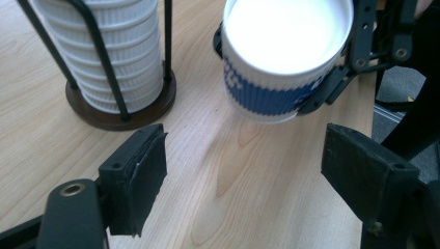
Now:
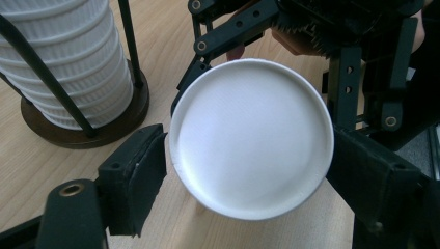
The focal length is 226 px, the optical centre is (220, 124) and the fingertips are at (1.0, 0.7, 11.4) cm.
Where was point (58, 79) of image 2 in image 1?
[111, 62]
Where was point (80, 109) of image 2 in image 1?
[122, 92]
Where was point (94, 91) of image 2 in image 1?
[136, 77]
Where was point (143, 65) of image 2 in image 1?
[171, 64]
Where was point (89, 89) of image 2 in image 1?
[132, 75]
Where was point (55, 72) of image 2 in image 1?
[110, 55]
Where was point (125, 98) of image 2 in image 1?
[157, 88]
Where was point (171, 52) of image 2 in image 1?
[196, 53]
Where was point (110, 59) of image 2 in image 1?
[151, 51]
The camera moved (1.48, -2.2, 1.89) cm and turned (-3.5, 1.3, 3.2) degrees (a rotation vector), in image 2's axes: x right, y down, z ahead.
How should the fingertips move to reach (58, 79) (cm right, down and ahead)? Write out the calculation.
Same point in image 1: (111, 62)
Lens distortion: small
Without the rotation = (111, 62) rotated by (3.5, -1.3, -3.2) degrees = (99, 53)
Shift in x = 99 - 58 = 41 px
Pixels from centre = 99 - 220 = -121 px
Depth = (focal length * move right - pixels from centre * move ahead) / shift = (226 * 1.48 - (-121) * 1.89) / 41 = (334.48 - (-228.69)) / 41 = 563.17 / 41 = 13.7 cm
Right of the camera = (x - centre x) * depth / focal length = (58 - 220) * 13.7 / 226 = -9.8 cm
Down from the camera = (y - centre y) * depth / focal length = (79 - 124) * 13.7 / 226 = -2.7 cm
From the fingertips = (right, down, depth) - fingertips = (-9.8, -2.7, 13.7) - (1.0, 0.7, 11.4) = (-10.8, -3.4, 2.3) cm
Between the fingers? no
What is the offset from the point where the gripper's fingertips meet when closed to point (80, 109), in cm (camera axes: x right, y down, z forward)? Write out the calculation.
Same point in image 1: (122, 92)
Lens distortion: small
Without the rotation = (122, 92) rotated by (3.5, -1.3, -3.2) degrees = (113, 83)
Shift in x = 113 - 80 = 33 px
Pixels from centre = 113 - 220 = -107 px
Depth = (focal length * move right - pixels from centre * move ahead) / shift = (226 * 1.48 - (-107) * 1.89) / 33 = (334.48 - (-202.23)) / 33 = 536.71 / 33 = 16.3 cm
Right of the camera = (x - centre x) * depth / focal length = (80 - 220) * 16.3 / 226 = -10.1 cm
Down from the camera = (y - centre y) * depth / focal length = (109 - 124) * 16.3 / 226 = -1.1 cm
From the fingertips = (right, down, depth) - fingertips = (-10.1, -1.1, 16.3) - (1.0, 0.7, 11.4) = (-11.1, -1.8, 4.9) cm
Between the fingers? no
